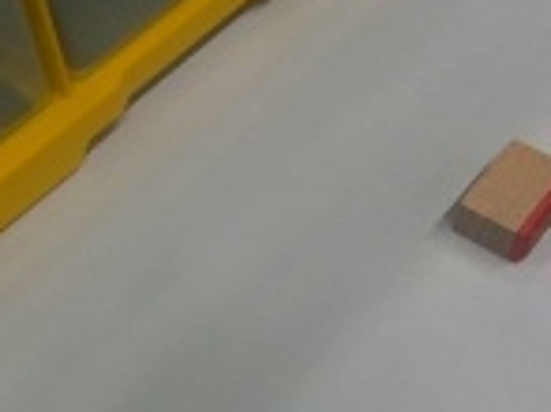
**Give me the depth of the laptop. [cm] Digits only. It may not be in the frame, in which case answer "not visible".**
not visible

**In this picture, how far from the camera is point 399,136? [cm] Digits only.**
31.3

**I want to know how far point 238,398 is from the camera. [cm] Digits only.**
24.9

